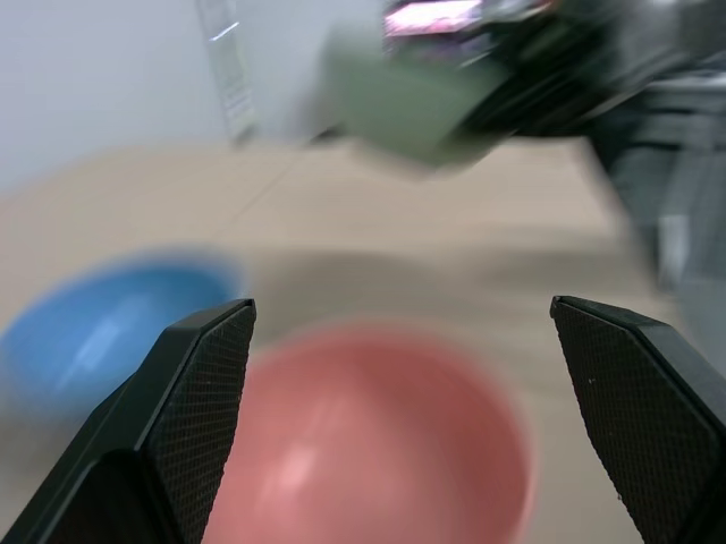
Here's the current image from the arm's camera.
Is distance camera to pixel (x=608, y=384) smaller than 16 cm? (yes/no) yes
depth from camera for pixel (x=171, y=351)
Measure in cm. around 7.0 cm
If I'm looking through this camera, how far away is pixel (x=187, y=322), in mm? around 81 mm
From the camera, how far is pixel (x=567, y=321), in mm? around 96 mm
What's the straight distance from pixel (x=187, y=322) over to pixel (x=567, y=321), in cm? around 7.8 cm
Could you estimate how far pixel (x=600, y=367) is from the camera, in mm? around 82 mm
